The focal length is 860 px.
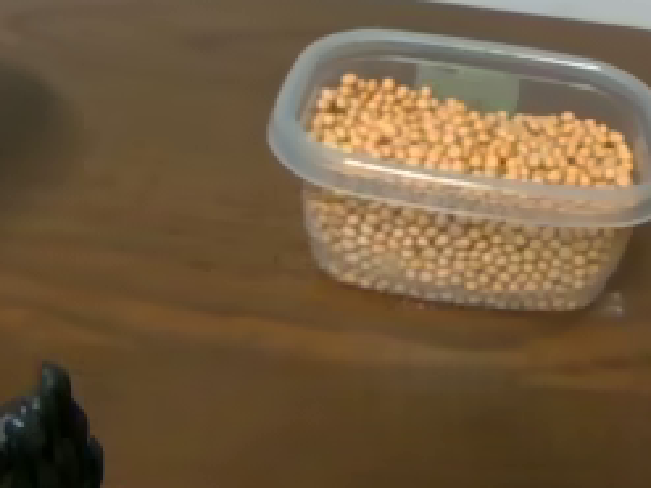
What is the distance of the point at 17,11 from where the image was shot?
0.549 m

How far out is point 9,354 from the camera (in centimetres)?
33.3

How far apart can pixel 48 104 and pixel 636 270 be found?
305 mm

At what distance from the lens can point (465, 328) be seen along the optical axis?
1.126 feet

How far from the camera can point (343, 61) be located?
373mm

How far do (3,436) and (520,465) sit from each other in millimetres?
228

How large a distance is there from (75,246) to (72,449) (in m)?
0.287

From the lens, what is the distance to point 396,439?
303 millimetres

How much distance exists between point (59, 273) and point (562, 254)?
0.650 feet

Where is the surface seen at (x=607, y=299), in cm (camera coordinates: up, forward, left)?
(-2.5, 35.8, -12.1)

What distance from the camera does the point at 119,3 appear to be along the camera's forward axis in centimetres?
56.3

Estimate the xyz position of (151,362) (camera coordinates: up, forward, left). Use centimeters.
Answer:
(-4.1, 33.1, 6.0)

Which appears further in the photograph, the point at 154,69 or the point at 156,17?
the point at 156,17

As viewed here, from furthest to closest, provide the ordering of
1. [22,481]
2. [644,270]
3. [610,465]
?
[644,270], [610,465], [22,481]

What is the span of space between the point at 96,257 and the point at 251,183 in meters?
0.078

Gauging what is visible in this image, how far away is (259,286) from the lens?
1.187ft

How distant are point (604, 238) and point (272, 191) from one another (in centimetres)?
16.4

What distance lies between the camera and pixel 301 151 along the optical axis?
1.022 ft

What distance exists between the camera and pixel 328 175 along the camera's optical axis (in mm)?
305

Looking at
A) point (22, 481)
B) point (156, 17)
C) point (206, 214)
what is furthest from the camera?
point (156, 17)

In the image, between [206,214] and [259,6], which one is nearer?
[206,214]

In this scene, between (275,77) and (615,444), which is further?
(275,77)

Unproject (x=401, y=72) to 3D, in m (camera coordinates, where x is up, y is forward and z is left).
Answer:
(0.077, 0.383, -0.035)
